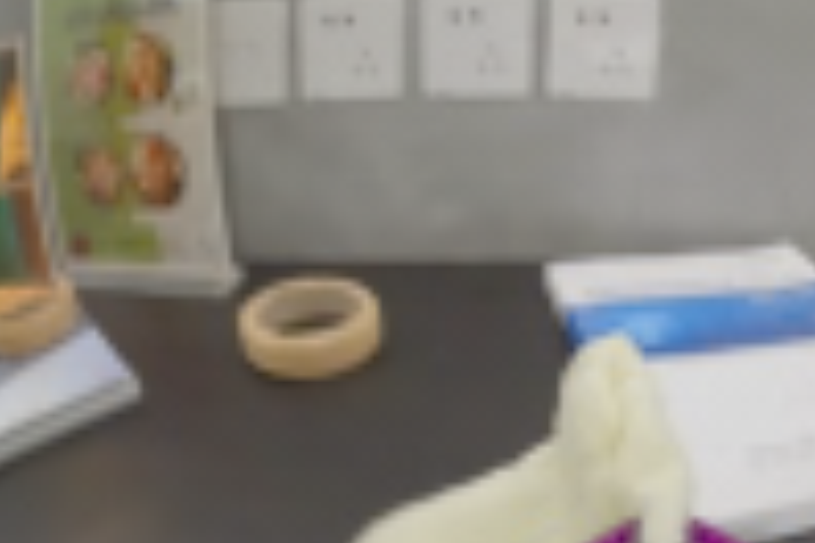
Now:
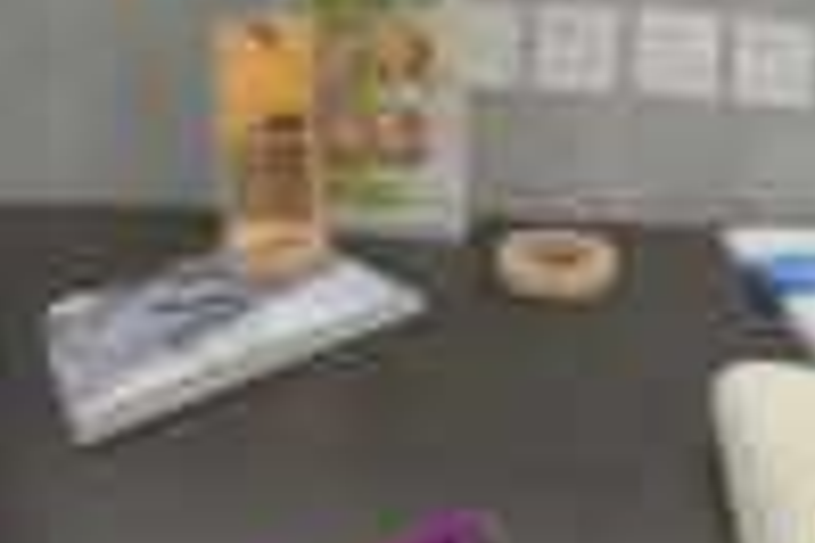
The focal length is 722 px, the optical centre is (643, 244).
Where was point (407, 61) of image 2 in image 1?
[154, 80]
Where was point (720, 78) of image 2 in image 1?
[533, 67]
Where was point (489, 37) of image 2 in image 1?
[249, 40]
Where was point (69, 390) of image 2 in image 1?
out of view
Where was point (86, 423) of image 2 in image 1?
out of view
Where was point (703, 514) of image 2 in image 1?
out of view
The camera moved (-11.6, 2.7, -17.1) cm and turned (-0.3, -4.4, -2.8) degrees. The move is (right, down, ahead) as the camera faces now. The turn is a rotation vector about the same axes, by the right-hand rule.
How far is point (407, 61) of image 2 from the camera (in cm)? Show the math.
In image 1: (154, 80)
Lens distortion: too large to triangulate
Estimated depth ≈ 66.3 cm
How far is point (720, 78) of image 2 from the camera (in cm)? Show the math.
In image 1: (533, 67)
Lens distortion: small
With the camera's turn undone = (533, 67) rotated by (0.3, 4.4, 2.8) degrees = (598, 61)
Disparity in x = 598 − 720 = -122 px
Pixels from centre = 598 − 643 = -45 px
Depth = (focal length × move right − pixels from centre × move ahead) / disparity = (722 × (-11.6) − (-45) × (-17.1)) / (-122) = (-8375.2 − 769.5) / (-122) = -9144.7 / (-122) = 75.0 cm
